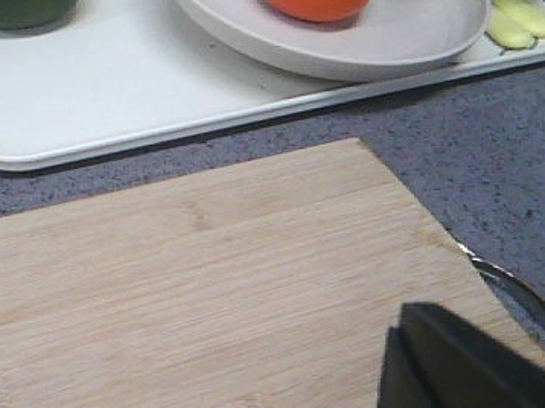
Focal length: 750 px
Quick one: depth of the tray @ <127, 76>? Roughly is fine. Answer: 411 millimeters
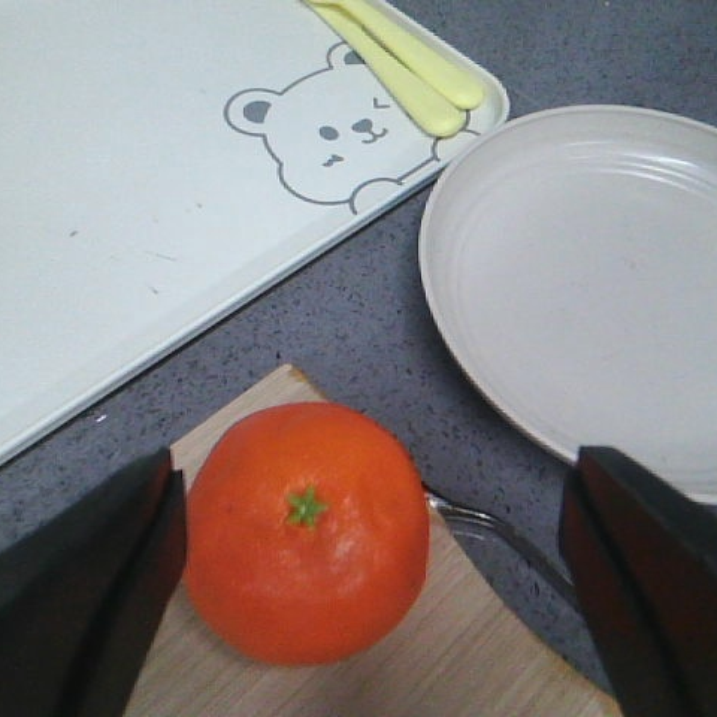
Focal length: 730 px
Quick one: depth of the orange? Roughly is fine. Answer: 189 millimeters
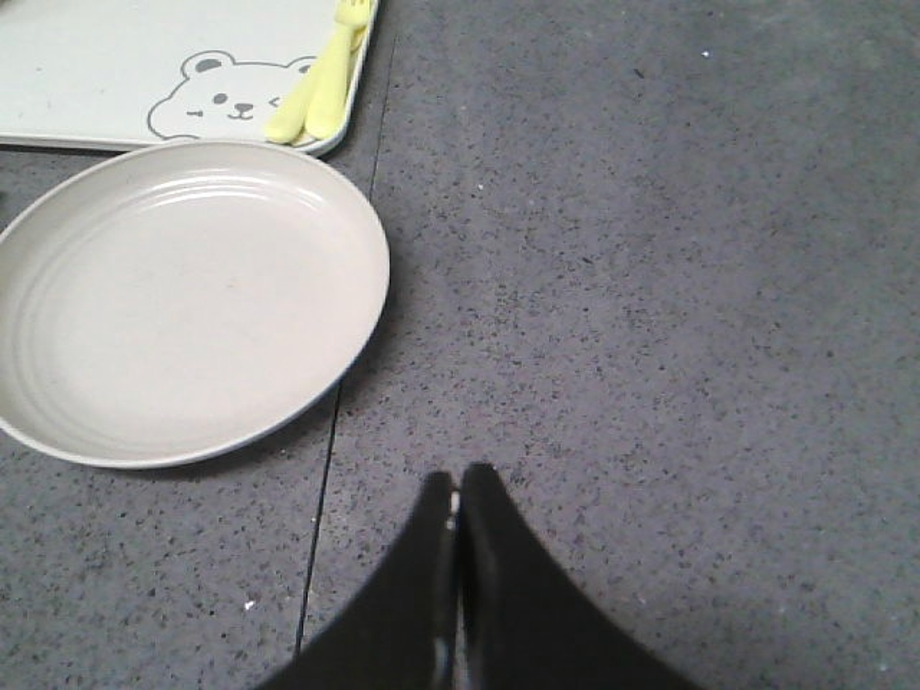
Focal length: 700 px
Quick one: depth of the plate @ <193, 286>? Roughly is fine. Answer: 364 millimeters
